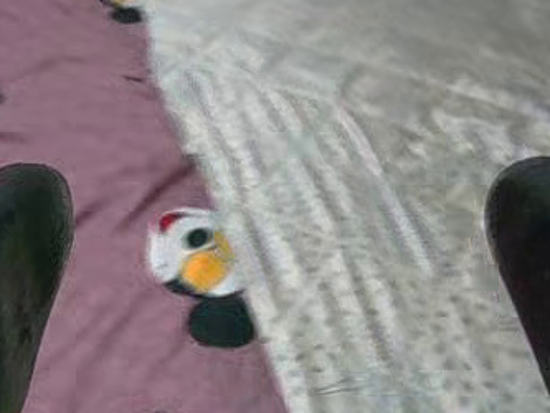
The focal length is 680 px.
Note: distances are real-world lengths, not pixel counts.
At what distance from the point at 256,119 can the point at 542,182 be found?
0.616 m

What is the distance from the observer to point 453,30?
0.860 metres

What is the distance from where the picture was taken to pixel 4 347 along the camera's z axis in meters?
0.077

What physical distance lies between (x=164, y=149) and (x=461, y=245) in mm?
275

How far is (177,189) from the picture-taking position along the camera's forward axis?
58.9 cm

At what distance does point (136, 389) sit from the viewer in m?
0.448

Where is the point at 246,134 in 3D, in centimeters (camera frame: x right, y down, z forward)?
(-2.9, -7.3, 68.2)

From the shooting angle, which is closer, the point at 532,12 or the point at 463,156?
the point at 463,156

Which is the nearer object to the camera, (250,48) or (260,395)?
(260,395)

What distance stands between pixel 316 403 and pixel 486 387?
4.81 inches

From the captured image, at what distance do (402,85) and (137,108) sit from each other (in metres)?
0.299

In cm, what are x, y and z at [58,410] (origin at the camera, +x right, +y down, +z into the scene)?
(-13.9, 13.0, 43.5)

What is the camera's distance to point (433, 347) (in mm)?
515

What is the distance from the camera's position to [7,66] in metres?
0.711

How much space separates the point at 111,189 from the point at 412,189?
0.276 meters

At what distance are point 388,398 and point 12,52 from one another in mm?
539

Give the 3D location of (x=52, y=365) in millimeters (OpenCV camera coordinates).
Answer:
(-151, 107, 457)

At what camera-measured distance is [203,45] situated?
800mm

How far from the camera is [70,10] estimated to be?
2.600 ft

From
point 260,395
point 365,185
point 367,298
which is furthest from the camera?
point 365,185

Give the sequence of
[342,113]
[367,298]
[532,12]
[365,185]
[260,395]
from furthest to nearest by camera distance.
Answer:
[532,12] → [342,113] → [365,185] → [367,298] → [260,395]

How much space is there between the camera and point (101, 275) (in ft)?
1.682
